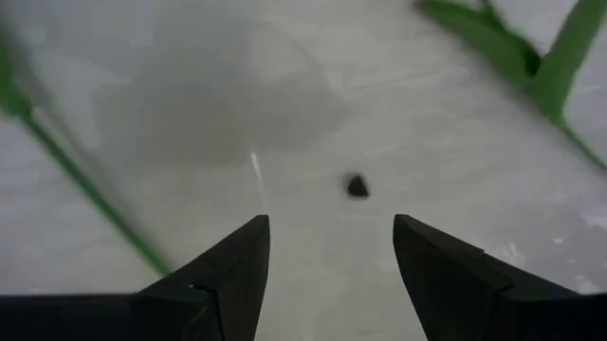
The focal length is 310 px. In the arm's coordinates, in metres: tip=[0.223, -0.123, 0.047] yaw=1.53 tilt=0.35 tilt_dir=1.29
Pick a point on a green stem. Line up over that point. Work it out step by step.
Green stem: at (155, 260)
Where the gripper would land: (293, 173)
Offset right in the image ~ -0.070 m
Offset up in the image ~ -0.036 m
Image right, in the arm's axes = (cos(yaw), sin(yaw)) = (cos(1.53), sin(1.53)) = (0.041, 0.999)
Image up, in the arm's axes = (-sin(yaw), cos(yaw)) = (-0.999, 0.041)
Move = offset right * image right + offset up * image up = -0.070 * (0.041, 0.999) + (-0.036) * (-0.999, 0.041) = (0.033, -0.071) m
Goal = tip + move = (0.223, -0.123) + (0.033, -0.071) = (0.256, -0.194) m
Distance to move = sqrt(0.033**2 + (-0.071)**2) = 0.078 m
Already lined up (within 0.02 m)? 0.078 >= 0.02, so no
